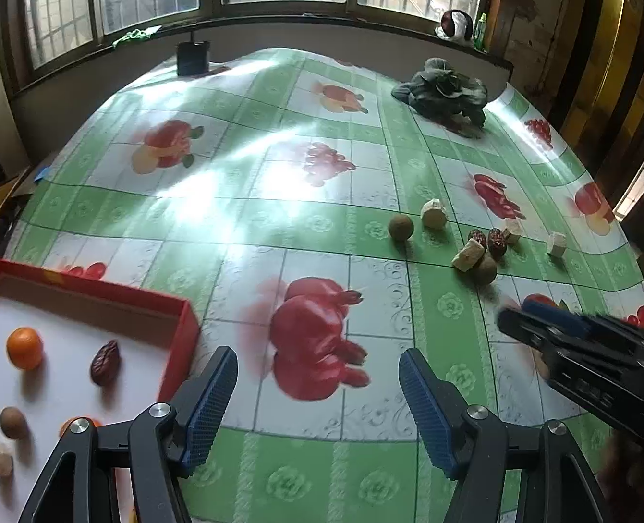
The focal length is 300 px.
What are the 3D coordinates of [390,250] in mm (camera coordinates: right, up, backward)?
(56, 9, -239)

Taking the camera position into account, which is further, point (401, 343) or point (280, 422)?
point (401, 343)

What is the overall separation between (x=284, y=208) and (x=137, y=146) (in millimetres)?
210

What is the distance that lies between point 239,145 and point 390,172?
17.9 centimetres

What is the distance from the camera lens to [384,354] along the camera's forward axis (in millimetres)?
181

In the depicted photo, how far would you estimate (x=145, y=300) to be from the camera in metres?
0.168

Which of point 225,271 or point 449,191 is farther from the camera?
point 449,191

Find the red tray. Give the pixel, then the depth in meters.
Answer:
[187, 326], 0.158 meters

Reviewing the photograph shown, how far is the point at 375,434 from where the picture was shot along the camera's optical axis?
14.7 cm

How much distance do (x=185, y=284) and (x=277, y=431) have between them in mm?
124

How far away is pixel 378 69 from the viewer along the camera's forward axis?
42.92 inches

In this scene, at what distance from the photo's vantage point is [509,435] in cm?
6.3

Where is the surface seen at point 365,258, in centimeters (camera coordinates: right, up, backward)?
(3.4, 0.2, -23.2)

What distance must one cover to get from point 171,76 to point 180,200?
11.95 inches

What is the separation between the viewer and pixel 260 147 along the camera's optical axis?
0.329 metres

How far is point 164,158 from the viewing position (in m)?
0.289

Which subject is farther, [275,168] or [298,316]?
[275,168]

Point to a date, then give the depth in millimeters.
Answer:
[106,363], 137 millimeters

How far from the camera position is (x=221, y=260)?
22.0 cm

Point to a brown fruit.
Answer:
[12,422]
